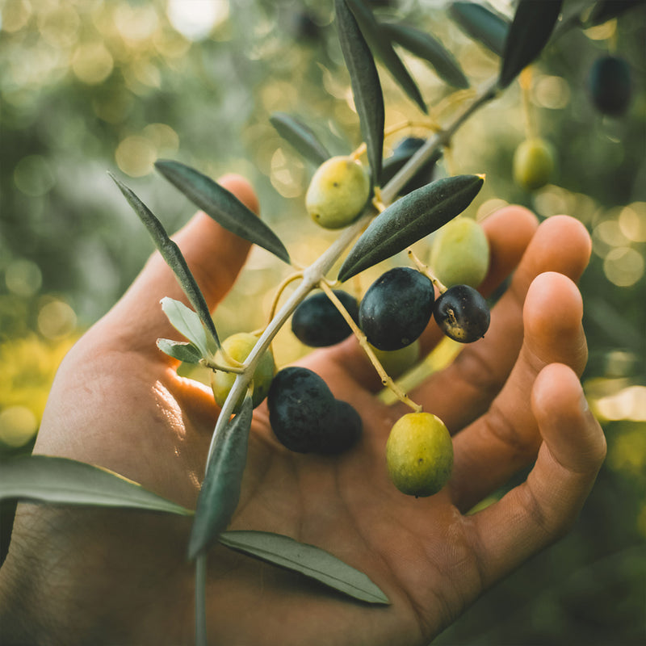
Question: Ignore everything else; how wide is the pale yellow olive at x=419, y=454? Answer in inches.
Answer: 0.7 inches

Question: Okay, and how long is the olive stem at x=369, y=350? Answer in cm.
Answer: 4.2 centimeters

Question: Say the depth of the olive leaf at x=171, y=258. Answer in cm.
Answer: 20.0 centimeters

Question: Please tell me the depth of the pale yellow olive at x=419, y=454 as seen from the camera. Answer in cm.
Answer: 20.3 centimeters

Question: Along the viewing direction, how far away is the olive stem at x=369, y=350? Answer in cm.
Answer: 20.2 centimeters

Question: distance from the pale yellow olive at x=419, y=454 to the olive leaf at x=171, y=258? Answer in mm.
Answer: 79 millimeters

